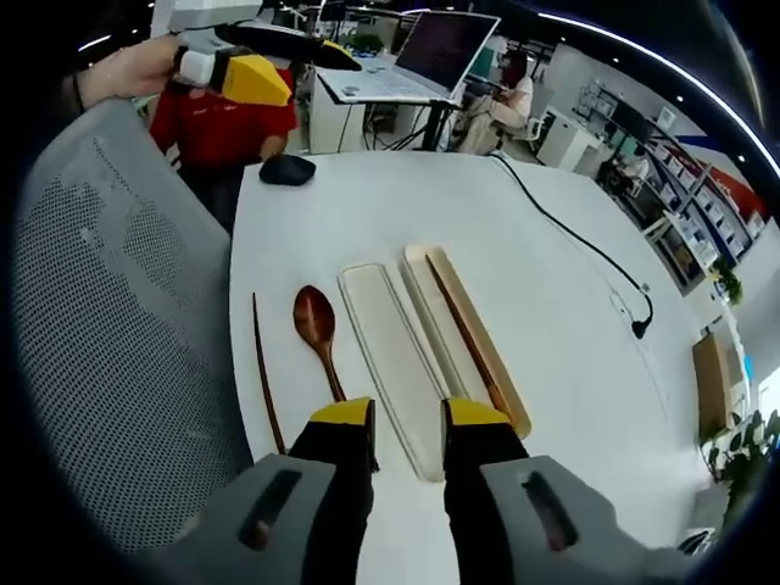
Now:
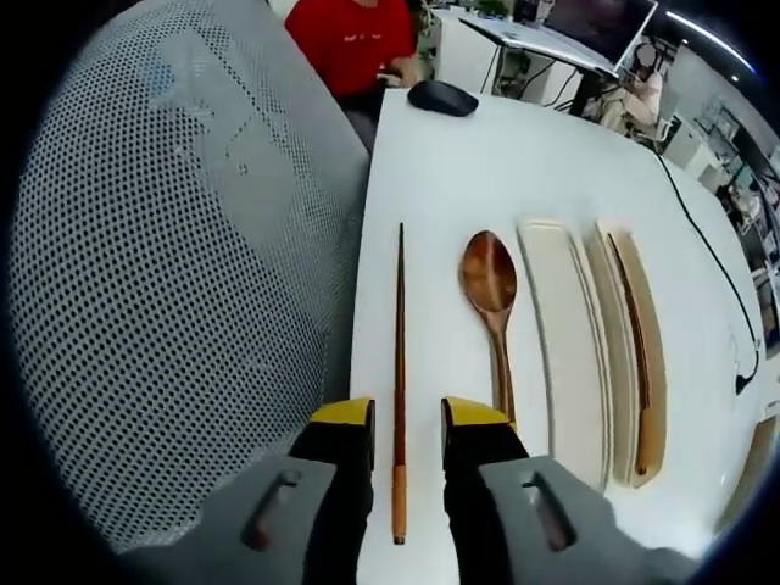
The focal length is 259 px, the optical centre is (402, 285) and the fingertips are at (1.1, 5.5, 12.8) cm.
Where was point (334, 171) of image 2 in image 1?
[201, 257]
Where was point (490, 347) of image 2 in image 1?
[322, 368]
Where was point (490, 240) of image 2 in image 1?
[309, 293]
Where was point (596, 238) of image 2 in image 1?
[406, 266]
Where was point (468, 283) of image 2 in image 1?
[300, 325]
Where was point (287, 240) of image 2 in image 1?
[170, 306]
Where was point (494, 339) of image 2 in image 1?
[323, 362]
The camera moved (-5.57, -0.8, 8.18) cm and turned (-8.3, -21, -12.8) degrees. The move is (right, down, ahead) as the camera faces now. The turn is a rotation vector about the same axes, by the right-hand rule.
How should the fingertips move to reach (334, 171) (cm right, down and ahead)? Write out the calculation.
Match in image 1: (201, 257)
Lens distortion: too large to triangulate
Estimated depth: about 19.1 cm
Right of the camera: about -5.5 cm
Down from the camera: about -9.3 cm
From the fingertips = (right, down, depth) - fingertips = (-5.5, -9.3, 19.1) - (1.1, 5.5, 12.8) = (-6.6, -14.8, 6.3) cm
Between the fingers? no
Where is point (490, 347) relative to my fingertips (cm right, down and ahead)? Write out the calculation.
Match in image 1: (322, 368)
Lens distortion: too large to triangulate
Estimated depth: about 16.0 cm
Right of the camera: about 5.8 cm
Down from the camera: about 4.1 cm
From the fingertips = (right, down, depth) - fingertips = (5.8, 4.1, 16.0) - (1.1, 5.5, 12.8) = (4.7, -1.4, 3.2) cm
Between the fingers? no
